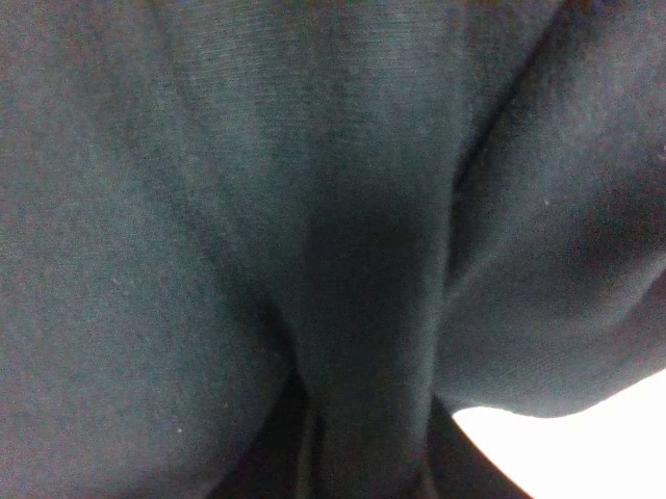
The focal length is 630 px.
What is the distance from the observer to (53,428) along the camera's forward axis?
0.103 meters

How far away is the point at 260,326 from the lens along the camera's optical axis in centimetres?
10.2

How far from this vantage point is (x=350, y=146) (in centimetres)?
7.7

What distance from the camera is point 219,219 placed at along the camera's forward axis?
0.090 metres

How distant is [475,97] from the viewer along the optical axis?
8.0 centimetres

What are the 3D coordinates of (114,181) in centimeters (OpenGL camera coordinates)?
(-2.9, 0.9, -8.3)

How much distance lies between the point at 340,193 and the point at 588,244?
47 millimetres

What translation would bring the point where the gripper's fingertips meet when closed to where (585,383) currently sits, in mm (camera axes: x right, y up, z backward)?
(46, 4, -3)

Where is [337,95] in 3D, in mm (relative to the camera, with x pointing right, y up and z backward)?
(0, 18, -74)

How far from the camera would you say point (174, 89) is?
7.8 cm

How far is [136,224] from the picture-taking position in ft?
0.283

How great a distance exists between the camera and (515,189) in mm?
89

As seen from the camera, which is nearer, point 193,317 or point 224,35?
point 224,35

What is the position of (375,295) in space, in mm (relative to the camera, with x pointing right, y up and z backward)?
(6, -6, -87)

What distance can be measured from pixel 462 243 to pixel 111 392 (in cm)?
5.9

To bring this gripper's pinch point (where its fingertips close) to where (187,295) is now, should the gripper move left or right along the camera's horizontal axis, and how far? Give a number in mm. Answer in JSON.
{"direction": "left", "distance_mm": 24}

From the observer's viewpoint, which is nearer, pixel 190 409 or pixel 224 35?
pixel 224 35

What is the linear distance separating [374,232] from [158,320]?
0.117ft

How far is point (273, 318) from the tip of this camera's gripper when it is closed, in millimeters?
29

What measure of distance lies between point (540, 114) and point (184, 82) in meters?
0.045

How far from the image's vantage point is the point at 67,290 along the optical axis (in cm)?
8.9

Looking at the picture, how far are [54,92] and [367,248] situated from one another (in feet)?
0.140
